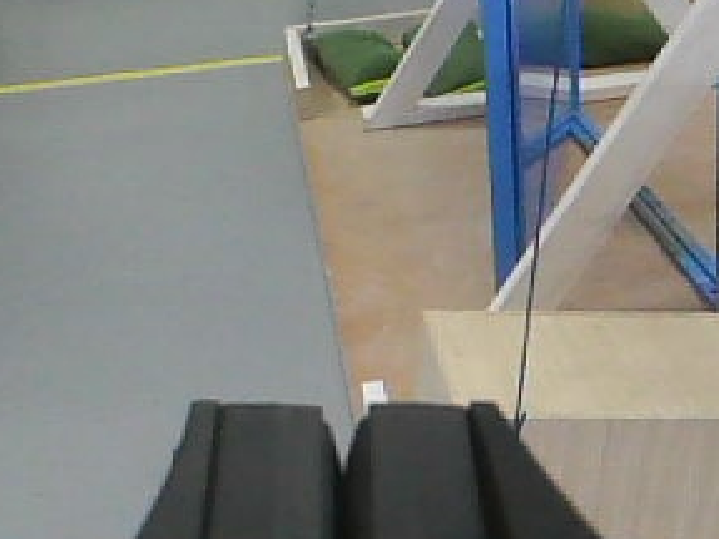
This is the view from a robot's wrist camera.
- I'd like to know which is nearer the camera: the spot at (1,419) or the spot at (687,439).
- the spot at (687,439)
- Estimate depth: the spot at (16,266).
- about 2.41 m
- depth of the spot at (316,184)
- about 2.58 m
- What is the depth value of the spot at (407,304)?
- about 2.09 m
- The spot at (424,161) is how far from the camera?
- about 2.63 m
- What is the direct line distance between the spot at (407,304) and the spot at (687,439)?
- about 0.90 m
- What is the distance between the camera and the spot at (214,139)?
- about 2.93 m
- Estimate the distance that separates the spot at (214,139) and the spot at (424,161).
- about 0.58 m
